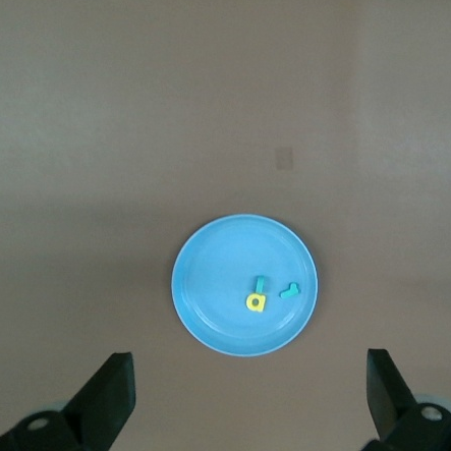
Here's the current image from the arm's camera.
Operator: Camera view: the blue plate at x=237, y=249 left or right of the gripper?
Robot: left
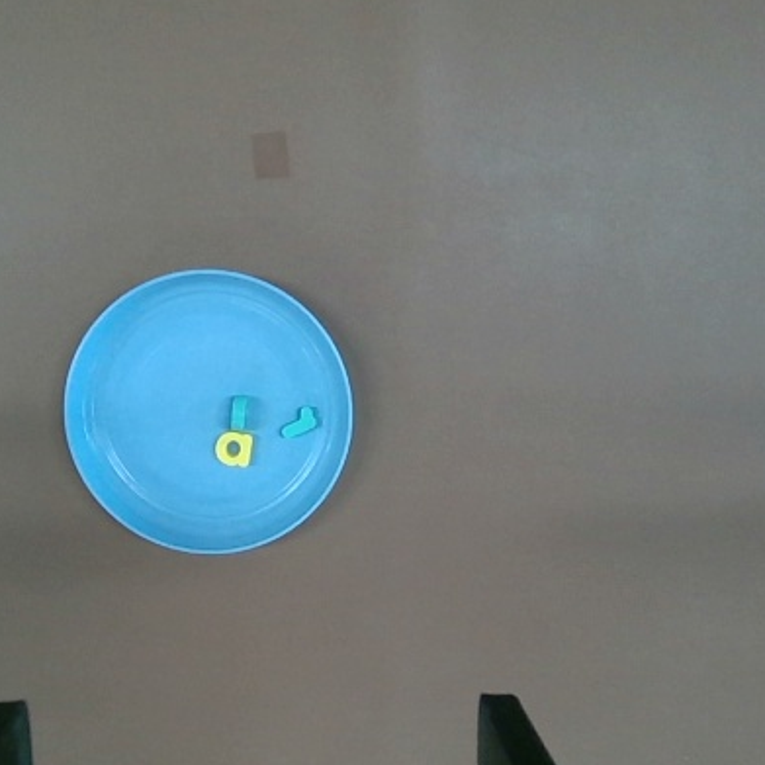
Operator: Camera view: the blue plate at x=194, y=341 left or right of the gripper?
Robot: left
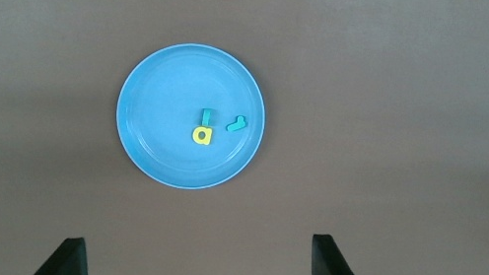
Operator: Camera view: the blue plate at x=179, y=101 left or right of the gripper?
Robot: left
